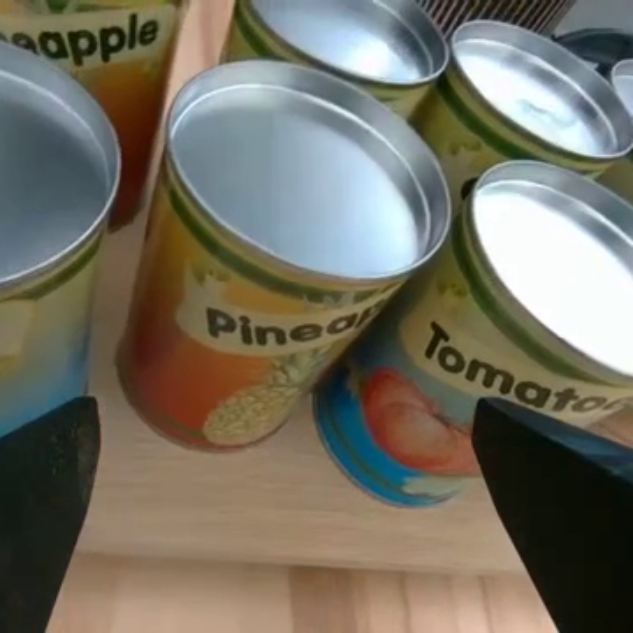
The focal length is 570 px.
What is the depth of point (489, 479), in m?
0.102
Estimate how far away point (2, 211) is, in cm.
9.7
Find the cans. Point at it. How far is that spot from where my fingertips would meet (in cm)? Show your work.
Where the fingertips would meet: at (297, 416), depth ~ 10.9 cm
Cans: at (282, 247), depth ~ 11.2 cm
Ahead = object depth - fingertip depth = 11.2 - 10.9 = 0.3 cm
Right of the fingertips ~ -0.3 cm
Down from the fingertips ~ -3.3 cm
Total distance = sqrt(ahead**2 + right**2 + down**2) = sqrt(0.3**2 + (-0.3)**2 + (-3.3)**2) = 3.3 cm
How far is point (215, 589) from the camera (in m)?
0.206
